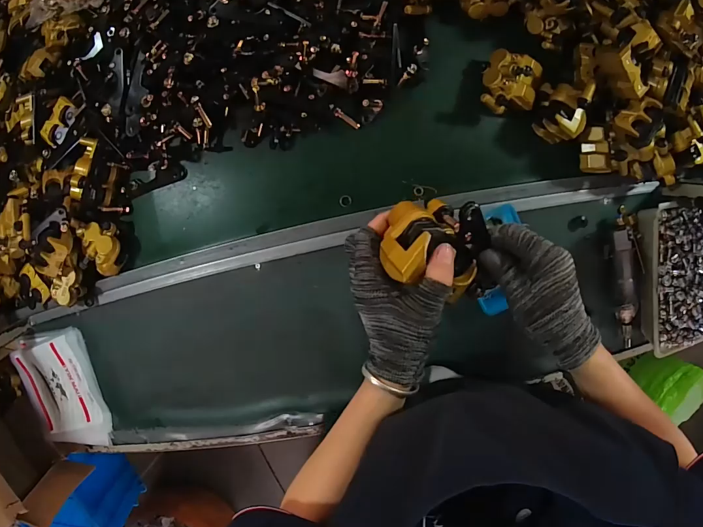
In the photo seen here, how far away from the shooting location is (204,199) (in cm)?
54.0

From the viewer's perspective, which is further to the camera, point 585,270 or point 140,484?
point 140,484

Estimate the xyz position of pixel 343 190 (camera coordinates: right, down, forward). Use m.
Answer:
(-0.012, -0.098, 0.530)

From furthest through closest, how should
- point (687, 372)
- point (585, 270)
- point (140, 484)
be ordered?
1. point (140, 484)
2. point (687, 372)
3. point (585, 270)

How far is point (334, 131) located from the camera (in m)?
0.513

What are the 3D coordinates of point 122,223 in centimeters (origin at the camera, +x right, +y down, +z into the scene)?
(-35.6, -6.4, 54.1)

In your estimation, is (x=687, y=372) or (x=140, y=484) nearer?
(x=687, y=372)

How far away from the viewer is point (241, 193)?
21.25 inches

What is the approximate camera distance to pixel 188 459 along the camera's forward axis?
5.434 ft

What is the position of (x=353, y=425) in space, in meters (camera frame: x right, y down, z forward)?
(-0.002, 0.141, 0.331)

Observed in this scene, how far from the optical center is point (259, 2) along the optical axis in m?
0.448

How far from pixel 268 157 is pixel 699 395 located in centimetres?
100.6

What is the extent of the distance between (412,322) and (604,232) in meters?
0.410

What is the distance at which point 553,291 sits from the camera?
11.29 inches

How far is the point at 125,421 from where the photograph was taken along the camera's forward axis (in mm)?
620

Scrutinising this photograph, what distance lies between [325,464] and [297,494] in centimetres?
4.8

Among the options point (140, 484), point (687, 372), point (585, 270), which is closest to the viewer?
point (585, 270)

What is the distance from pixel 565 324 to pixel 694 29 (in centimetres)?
46.7

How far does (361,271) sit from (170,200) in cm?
36.1

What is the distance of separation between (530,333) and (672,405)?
69.5cm

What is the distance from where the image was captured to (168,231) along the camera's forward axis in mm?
545

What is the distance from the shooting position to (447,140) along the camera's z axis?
0.522 m
